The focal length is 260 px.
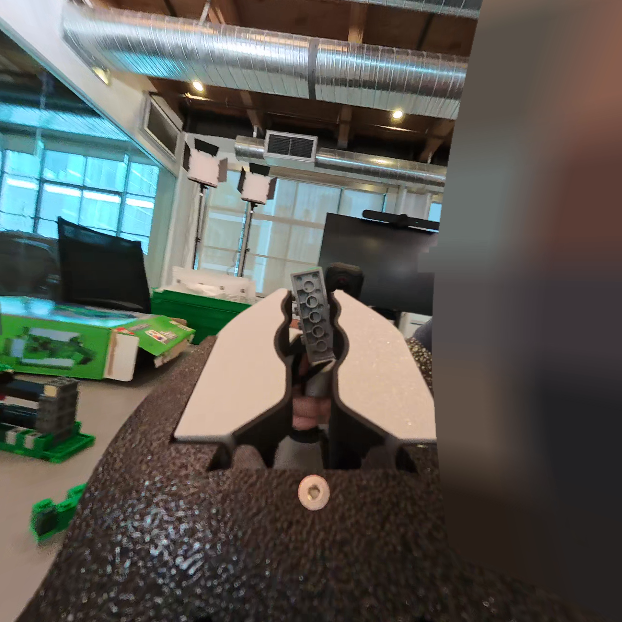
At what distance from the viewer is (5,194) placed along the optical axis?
448.5cm

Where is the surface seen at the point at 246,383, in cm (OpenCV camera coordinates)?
(-1.9, 2.1, 7.7)

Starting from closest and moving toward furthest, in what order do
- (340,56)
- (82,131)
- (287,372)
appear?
1. (287,372)
2. (340,56)
3. (82,131)

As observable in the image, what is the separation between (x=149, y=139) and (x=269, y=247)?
210.2 centimetres

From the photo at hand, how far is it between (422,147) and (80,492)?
479.4cm

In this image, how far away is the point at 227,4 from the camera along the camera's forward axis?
2342 millimetres

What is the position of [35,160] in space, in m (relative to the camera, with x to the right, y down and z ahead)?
(-4.746, -2.592, 4.495)

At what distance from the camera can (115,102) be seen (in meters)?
2.814

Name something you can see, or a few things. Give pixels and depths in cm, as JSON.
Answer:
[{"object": "small green assembly", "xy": [53, 518], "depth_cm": 15.1}, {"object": "green box", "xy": [67, 346], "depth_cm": 35.7}]

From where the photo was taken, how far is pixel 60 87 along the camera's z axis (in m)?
3.254

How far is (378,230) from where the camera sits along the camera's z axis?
2.991 metres

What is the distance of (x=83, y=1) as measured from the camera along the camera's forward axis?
2316 millimetres

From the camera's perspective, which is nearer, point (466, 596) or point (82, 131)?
point (466, 596)

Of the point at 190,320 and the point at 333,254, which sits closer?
the point at 190,320

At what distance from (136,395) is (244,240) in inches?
76.98

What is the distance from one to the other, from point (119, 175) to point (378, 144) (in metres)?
4.352

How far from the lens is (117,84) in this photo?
2.811m

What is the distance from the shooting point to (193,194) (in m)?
4.394
